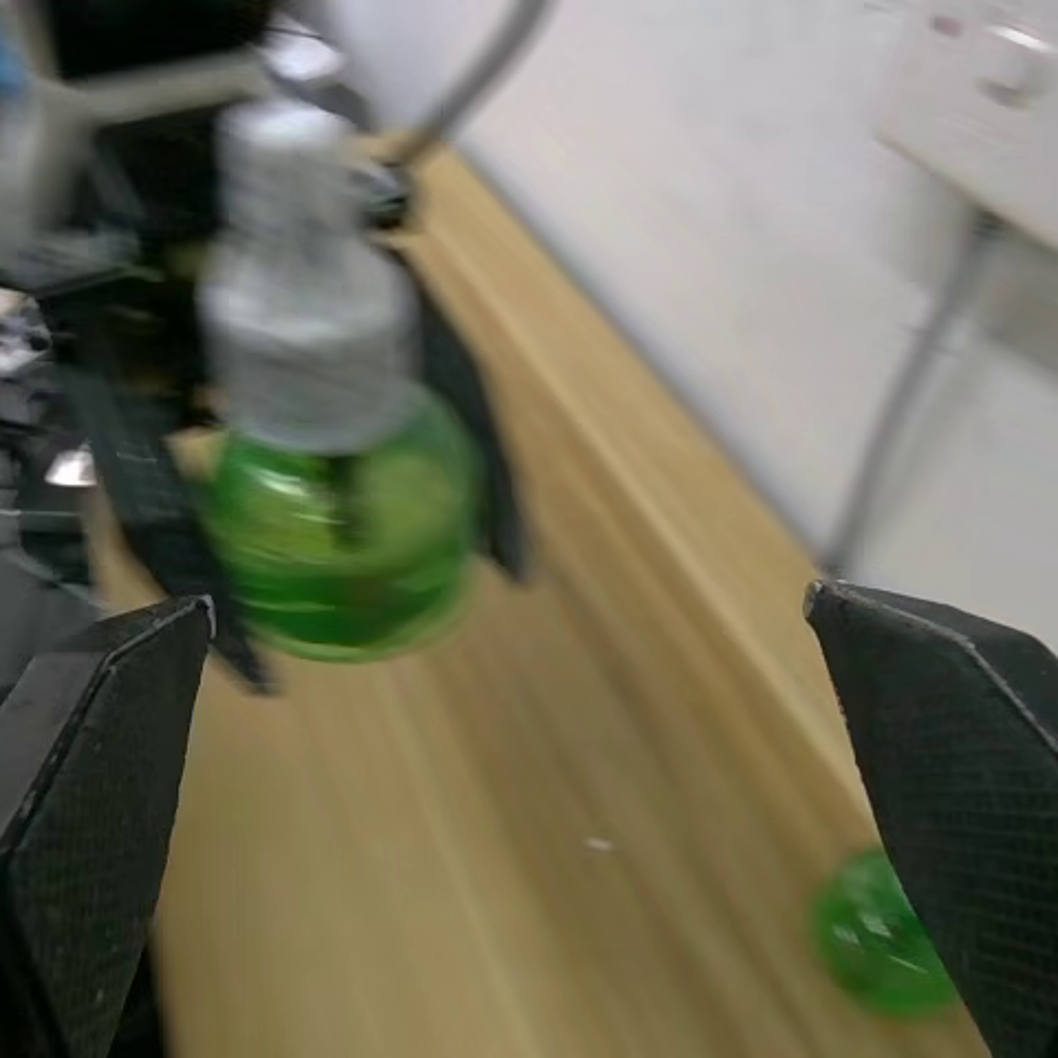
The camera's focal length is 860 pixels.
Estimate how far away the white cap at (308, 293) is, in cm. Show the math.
True span ~ 4.8 cm
Edge pixels: (308, 104), (308, 452)
Apparent span = 452 - 104 = 348 px
Depth = focal length * true span / apparent span = 860 * 4.8 / 348 = 11.9 cm
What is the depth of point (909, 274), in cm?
28.9
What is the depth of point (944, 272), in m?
0.273
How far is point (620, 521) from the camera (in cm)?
39.1
